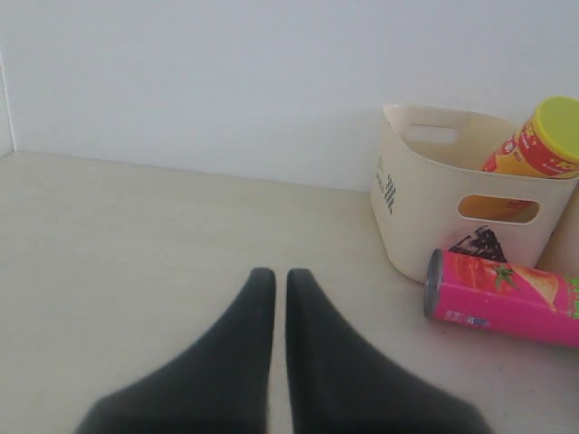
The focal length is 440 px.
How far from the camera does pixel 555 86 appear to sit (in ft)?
1.85

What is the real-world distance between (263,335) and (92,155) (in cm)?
64.3

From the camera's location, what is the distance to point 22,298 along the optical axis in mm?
385

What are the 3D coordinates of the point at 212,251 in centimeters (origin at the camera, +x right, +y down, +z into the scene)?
(-8.1, 5.9, 47.8)

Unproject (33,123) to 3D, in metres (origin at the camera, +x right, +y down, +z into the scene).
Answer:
(-0.360, -0.104, 0.636)

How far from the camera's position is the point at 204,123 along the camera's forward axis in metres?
0.62

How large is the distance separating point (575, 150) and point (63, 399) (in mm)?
418

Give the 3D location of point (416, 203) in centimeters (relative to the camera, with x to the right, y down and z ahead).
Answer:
(11.7, 0.6, 40.3)

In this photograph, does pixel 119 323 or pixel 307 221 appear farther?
pixel 307 221

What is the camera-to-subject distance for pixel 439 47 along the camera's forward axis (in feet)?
1.80

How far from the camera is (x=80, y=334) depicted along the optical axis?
1.168 ft

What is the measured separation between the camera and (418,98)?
0.58 meters

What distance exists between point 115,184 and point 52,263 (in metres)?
0.18

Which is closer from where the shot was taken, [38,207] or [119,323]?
[119,323]

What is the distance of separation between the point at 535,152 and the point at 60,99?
0.58 m

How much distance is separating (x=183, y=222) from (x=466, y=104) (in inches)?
15.35

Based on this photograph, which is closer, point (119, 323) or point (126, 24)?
point (119, 323)

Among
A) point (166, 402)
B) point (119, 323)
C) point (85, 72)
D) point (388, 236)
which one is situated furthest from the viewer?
point (85, 72)

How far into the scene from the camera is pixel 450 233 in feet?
1.28

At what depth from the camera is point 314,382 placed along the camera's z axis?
61mm

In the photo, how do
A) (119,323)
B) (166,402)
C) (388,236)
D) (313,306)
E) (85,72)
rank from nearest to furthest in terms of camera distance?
1. (166,402)
2. (313,306)
3. (119,323)
4. (388,236)
5. (85,72)

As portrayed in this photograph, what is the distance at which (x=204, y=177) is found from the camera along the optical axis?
0.64 meters

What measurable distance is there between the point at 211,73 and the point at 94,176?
212 millimetres
